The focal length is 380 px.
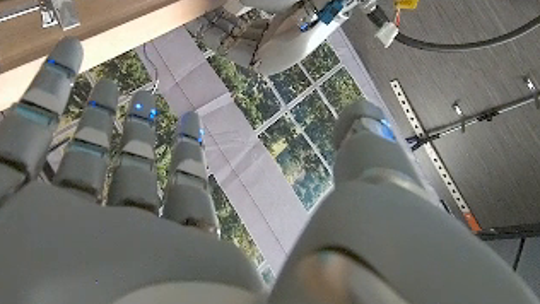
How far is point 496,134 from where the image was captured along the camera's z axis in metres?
2.057

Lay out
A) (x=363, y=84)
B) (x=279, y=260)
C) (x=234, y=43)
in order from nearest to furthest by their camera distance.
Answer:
(x=234, y=43)
(x=279, y=260)
(x=363, y=84)

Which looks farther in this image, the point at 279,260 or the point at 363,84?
the point at 363,84

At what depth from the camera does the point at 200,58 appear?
82.5cm

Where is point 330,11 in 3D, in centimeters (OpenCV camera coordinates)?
(5.6, -12.8, 38.1)

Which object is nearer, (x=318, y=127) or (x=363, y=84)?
(x=318, y=127)

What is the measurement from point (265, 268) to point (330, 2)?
0.527 meters

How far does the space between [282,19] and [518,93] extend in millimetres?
1871

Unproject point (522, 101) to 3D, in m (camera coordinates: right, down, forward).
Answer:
(1.074, -0.219, 1.944)

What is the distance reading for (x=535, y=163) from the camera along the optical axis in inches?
80.32

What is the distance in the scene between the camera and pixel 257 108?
0.885 meters

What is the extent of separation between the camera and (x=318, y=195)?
915mm

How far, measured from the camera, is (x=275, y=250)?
79.9cm

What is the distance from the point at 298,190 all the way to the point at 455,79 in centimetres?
147.6

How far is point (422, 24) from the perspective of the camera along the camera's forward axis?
2.010 metres

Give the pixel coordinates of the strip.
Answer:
[96,52]

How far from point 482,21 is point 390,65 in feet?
1.388

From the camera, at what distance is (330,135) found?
1000 millimetres
